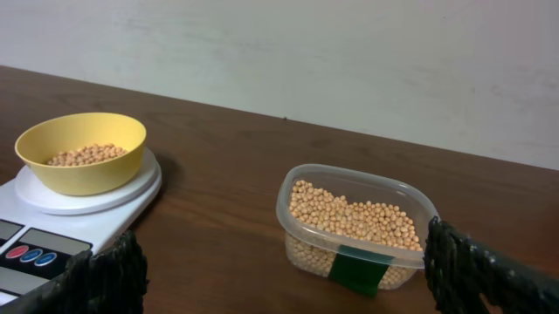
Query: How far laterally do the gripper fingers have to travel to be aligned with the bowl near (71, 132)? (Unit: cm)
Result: Measured left/right from the fingertips, the bowl near (71, 132) sits 24.7 cm left.
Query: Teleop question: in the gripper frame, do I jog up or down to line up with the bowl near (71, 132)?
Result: In the end effector's frame, pointing straight at the bowl near (71, 132) requires the gripper to move down.
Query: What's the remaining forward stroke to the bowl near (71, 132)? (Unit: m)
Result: The along-axis distance from the fingertips to the bowl near (71, 132) works out to 0.243 m.
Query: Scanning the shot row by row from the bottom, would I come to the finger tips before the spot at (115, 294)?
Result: No.
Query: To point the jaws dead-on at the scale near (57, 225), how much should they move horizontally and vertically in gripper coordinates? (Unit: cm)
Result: To line the gripper up with the scale near (57, 225) in its own frame, it should move 21.4 cm left and 10.4 cm down.
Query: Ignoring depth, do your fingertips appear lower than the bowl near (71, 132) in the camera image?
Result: Yes.
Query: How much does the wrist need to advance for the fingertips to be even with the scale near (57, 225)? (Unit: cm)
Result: Projected onto the approach axis, the distance from the fingertips to the scale near (57, 225) comes to 14.7 cm.
